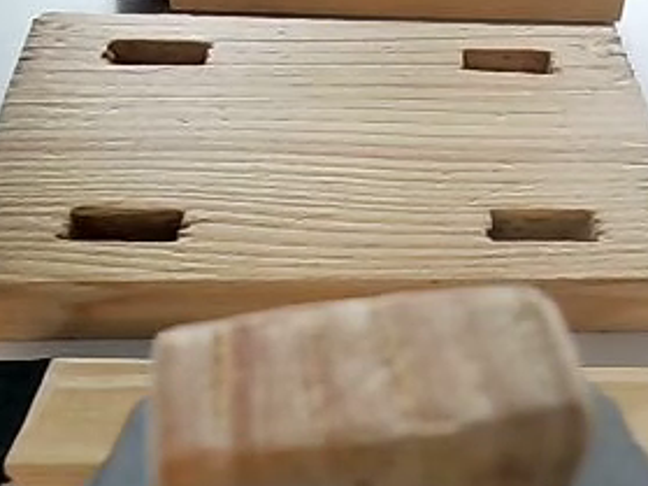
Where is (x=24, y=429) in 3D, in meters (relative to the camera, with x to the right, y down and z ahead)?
(-0.077, 0.049, 0.189)

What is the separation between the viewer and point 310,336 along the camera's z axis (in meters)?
0.064

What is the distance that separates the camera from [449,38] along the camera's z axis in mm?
292

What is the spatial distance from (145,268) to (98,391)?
0.130 ft

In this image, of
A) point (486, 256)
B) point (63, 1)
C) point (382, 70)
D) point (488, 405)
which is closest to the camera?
point (488, 405)

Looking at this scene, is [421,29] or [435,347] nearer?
[435,347]

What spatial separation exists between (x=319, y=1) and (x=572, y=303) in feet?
0.627

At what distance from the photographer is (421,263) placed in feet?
0.713

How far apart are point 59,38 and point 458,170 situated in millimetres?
162

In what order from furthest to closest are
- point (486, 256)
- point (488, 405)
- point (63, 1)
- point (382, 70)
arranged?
point (63, 1) > point (382, 70) > point (486, 256) > point (488, 405)

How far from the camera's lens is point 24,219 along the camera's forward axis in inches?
9.07

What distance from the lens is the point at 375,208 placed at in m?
0.233

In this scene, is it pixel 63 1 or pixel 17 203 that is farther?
pixel 63 1

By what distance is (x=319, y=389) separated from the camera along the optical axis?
6.0 centimetres

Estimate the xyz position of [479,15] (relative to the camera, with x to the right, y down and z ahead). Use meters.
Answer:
(0.072, -0.103, 0.329)

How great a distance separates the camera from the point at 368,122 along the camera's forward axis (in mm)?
260

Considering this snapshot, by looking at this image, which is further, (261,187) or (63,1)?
(63,1)

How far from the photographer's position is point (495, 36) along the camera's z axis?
29.3 cm

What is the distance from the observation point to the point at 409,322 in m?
0.064

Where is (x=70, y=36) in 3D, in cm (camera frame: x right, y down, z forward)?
(-9.5, -7.8, 29.4)

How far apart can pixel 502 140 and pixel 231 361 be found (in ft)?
0.684

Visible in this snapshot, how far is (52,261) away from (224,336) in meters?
0.170
